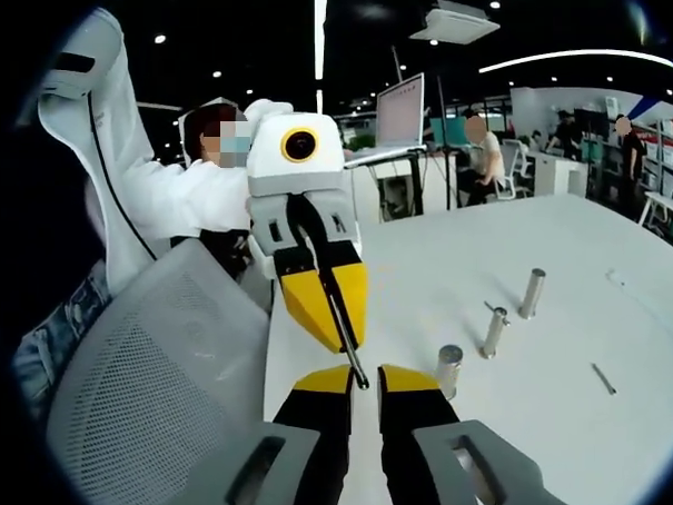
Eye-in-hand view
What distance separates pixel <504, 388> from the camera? 6.1 inches
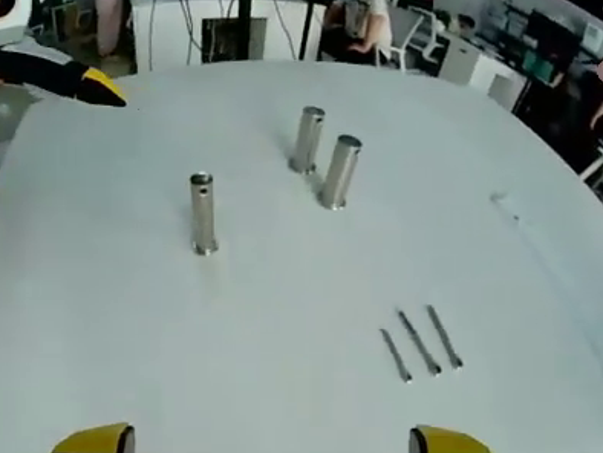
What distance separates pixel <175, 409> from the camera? 5.7 inches
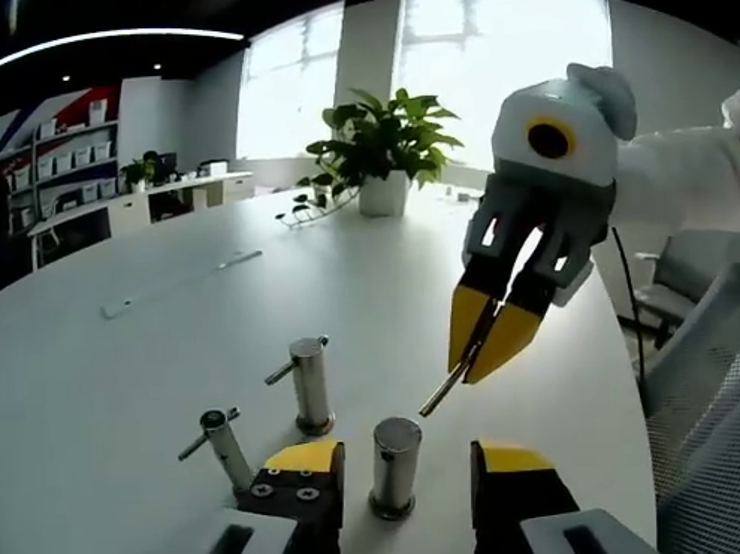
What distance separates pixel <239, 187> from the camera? 118.1 inches
